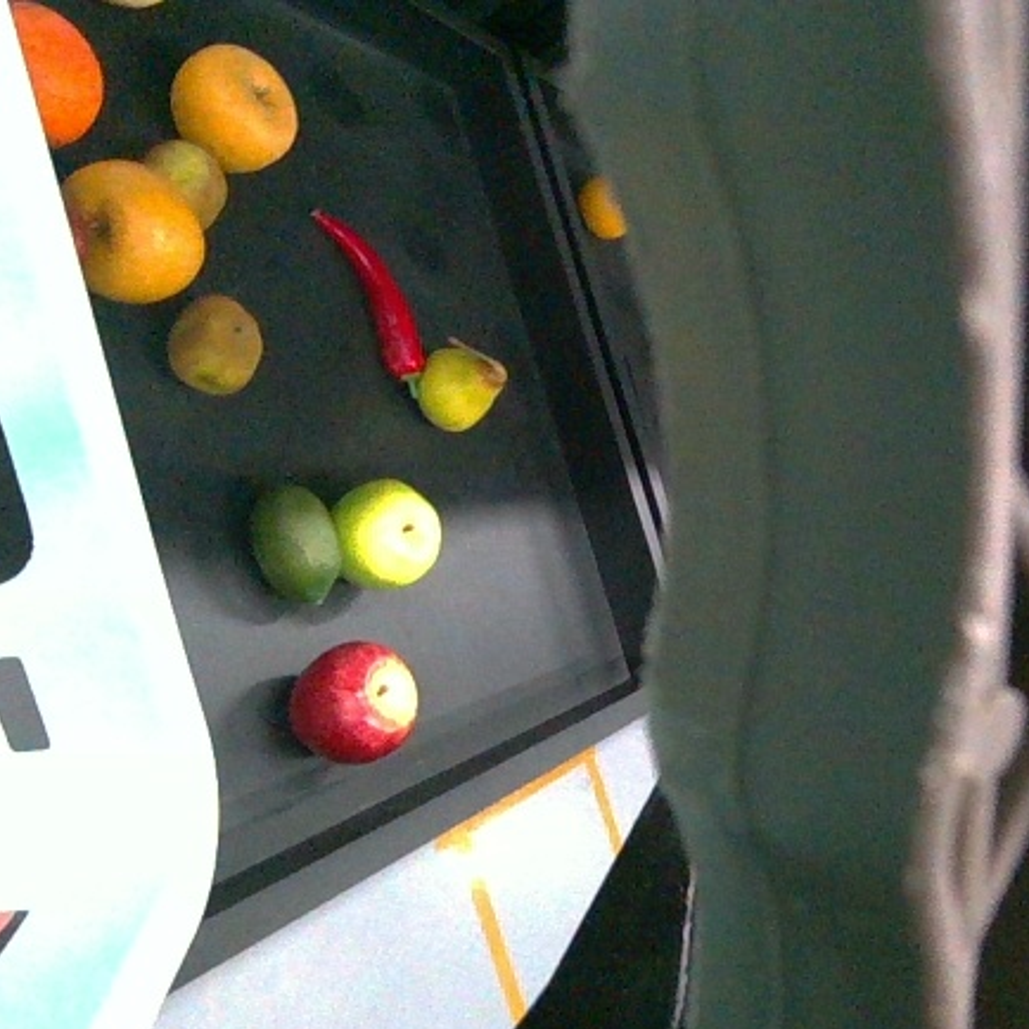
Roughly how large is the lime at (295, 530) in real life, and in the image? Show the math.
Real size ≈ 7.3 cm
Opposite edges: (295, 487), (295, 598)
Size in the image = 598 − 487 = 111 px
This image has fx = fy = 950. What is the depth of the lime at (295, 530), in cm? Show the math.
Distance from the camera = focal length × real size ÷ size in the image = 950 × 7.3 ÷ 111 = 62.5 cm
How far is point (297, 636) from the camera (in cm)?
63.8
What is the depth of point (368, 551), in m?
0.652
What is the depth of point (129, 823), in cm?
21.1
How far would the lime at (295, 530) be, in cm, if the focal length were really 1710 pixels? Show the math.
Distance from the camera = focal length × real size ÷ size in the image = 1710 × 7.3 ÷ 111 = 112.5 cm
